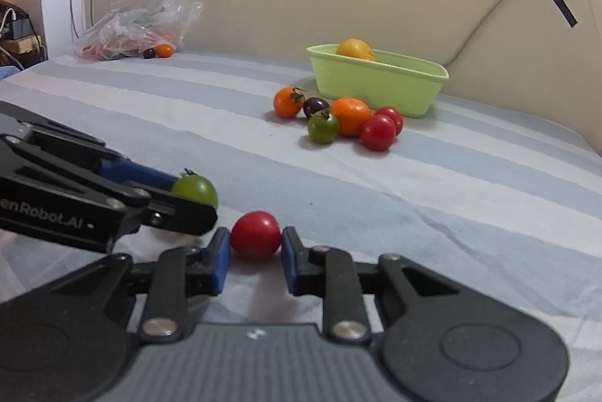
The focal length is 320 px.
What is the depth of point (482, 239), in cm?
16.0
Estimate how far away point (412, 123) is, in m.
0.318
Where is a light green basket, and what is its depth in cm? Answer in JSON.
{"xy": [403, 83], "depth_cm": 30.9}
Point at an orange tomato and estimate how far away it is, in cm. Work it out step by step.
Pixel: (351, 112)
Opposite edges: (345, 98), (359, 132)
Size in pixels = √((359 − 345)² + (132 − 98)²) = 37 px
True size ≈ 3.2 cm
Distance from the camera = focal length × true size ÷ size in pixels = 320 × 3.2 ÷ 37 = 27.7 cm
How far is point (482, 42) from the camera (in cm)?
41.0
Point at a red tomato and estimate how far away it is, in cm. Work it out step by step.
Pixel: (255, 237)
Opposite edges: (255, 211), (255, 259)
Size in pixels = 259 − 211 = 48 px
True size ≈ 2.3 cm
Distance from the camera = focal length × true size ÷ size in pixels = 320 × 2.3 ÷ 48 = 15.3 cm
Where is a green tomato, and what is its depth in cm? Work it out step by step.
Pixel: (322, 126)
Opposite edges: (323, 110), (323, 143)
Size in pixels = 143 − 110 = 33 px
True size ≈ 2.8 cm
Distance from the camera = focal length × true size ÷ size in pixels = 320 × 2.8 ÷ 33 = 27.2 cm
